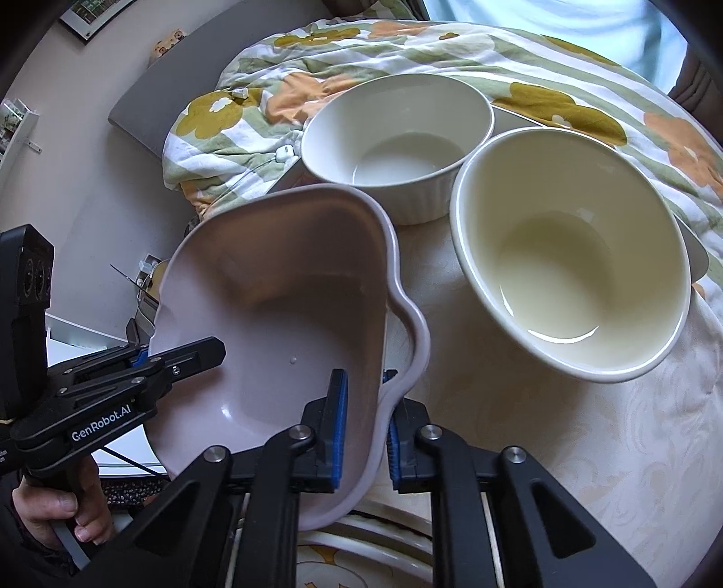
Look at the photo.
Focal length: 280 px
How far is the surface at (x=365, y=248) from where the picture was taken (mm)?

133

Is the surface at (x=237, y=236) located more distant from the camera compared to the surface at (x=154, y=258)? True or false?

False.

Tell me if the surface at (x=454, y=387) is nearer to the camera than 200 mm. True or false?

True.

